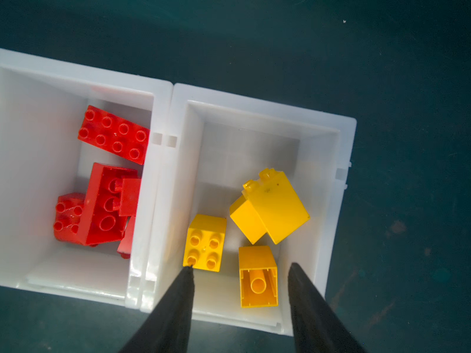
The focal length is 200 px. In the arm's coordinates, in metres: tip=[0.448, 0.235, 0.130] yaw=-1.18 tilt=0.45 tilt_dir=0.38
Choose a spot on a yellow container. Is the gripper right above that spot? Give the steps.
Yellow container: at (347, 146)
Spot straight below the gripper: (233, 225)
Offset right in the image ≈ 0.076 m
Offset up in the image ≈ 0.062 m
Image right, in the arm's axes = (cos(yaw), sin(yaw)) = (cos(-1.18), sin(-1.18)) = (0.381, -0.925)
Image up, in the arm's axes = (-sin(yaw), cos(yaw)) = (0.925, 0.381)
Move = offset right × image right + offset up × image up = 0.076 × (0.381, -0.925) + 0.062 × (0.925, 0.381) = (0.086, -0.047) m
Target = tip + move = (0.448, 0.235) + (0.086, -0.047) = (0.534, 0.188) m
Length of the move = √(0.086² + (-0.047)²) = 0.098 m
Lined up (within 0.02 m)? 0.098 ≥ 0.02, so no
